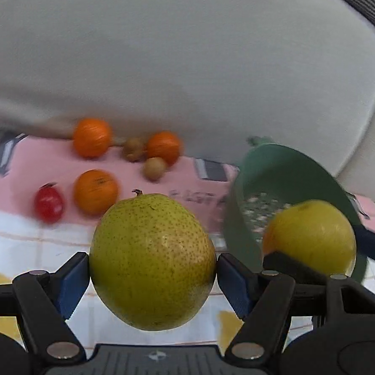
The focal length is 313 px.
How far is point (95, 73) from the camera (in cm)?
32.1
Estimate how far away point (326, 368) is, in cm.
4.9
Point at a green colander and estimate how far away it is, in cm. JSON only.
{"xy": [286, 190], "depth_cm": 38.6}
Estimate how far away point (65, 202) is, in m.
0.27
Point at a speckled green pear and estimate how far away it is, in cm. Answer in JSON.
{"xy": [152, 261], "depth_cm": 11.5}
